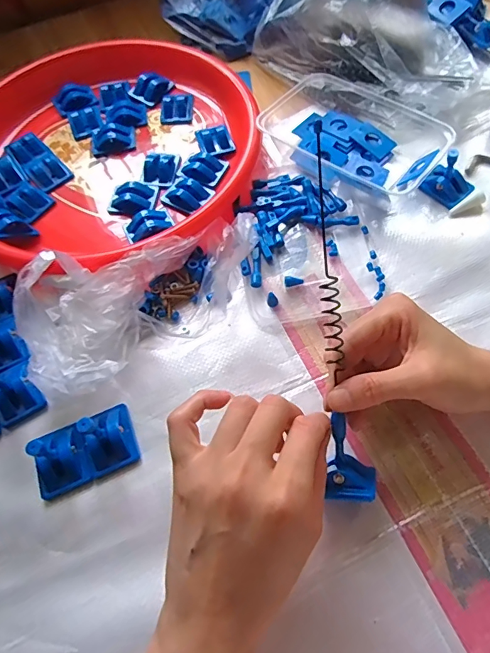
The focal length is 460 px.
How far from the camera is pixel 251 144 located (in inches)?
16.56

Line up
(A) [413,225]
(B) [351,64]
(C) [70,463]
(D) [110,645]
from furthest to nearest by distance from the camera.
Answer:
(B) [351,64], (A) [413,225], (C) [70,463], (D) [110,645]

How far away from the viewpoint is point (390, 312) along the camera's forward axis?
282mm

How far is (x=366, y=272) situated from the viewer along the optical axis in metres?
0.38

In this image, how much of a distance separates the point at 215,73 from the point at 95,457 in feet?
1.30

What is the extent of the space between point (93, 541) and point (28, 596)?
0.147ft

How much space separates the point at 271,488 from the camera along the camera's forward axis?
0.23 metres

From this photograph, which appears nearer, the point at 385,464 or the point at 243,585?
the point at 243,585

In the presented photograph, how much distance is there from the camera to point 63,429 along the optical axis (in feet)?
1.16

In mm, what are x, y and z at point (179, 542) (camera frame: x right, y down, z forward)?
(-32, 110, 248)

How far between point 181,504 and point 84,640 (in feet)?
0.39

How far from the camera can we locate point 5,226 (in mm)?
420

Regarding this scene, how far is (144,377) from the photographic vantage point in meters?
0.37

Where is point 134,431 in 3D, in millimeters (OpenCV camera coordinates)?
(-79, 76, 351)

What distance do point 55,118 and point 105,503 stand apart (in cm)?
41.2

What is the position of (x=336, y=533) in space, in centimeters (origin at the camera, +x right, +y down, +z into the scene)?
(6.1, 13.4, 30.2)

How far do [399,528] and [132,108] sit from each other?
473mm

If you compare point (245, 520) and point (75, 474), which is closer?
point (245, 520)

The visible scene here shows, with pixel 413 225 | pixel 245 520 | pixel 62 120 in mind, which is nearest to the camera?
pixel 245 520

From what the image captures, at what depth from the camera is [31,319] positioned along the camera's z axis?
13.40 inches

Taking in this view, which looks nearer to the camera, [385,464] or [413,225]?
[385,464]

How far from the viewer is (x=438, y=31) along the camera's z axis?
1.496 feet

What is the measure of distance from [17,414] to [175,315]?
0.445ft
